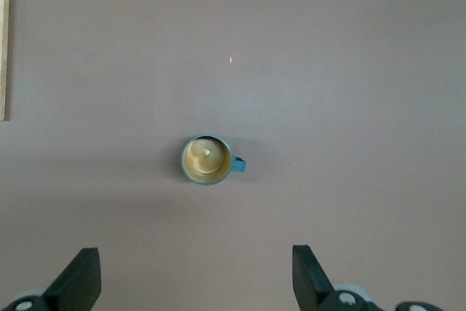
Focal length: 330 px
end effector to the cup near [208, 159] axial (cm) = 44.6
